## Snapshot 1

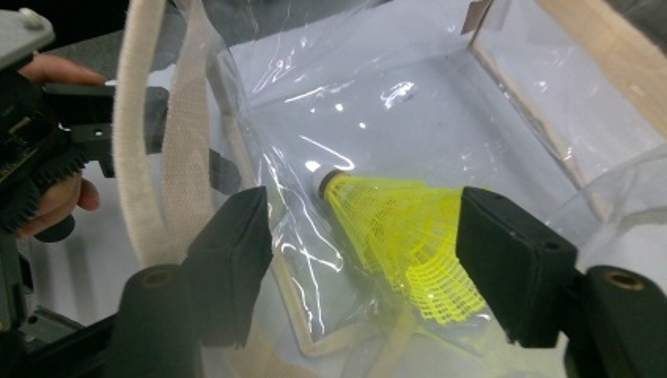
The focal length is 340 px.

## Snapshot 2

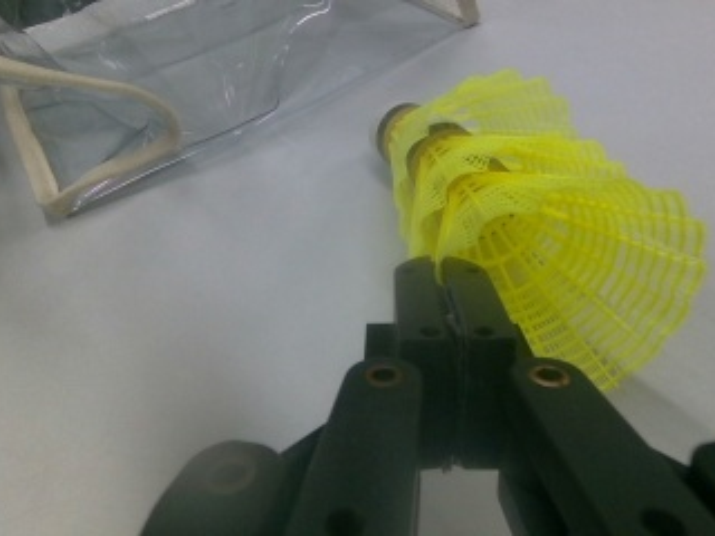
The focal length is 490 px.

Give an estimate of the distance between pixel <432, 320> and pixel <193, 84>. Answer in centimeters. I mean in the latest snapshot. 25.8cm
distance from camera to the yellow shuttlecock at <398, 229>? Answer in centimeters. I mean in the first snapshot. 18.7cm
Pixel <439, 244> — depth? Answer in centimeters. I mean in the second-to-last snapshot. 18.3cm
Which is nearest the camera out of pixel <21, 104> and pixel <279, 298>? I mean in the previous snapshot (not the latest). pixel <21, 104>
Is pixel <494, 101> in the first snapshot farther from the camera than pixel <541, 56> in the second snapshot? yes
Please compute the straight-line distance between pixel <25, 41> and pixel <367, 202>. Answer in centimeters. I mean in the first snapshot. 16.5cm
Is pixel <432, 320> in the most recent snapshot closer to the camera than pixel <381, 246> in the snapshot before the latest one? yes
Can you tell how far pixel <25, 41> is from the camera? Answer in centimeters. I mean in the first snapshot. 11.4cm
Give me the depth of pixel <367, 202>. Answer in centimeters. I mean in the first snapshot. 20.7cm
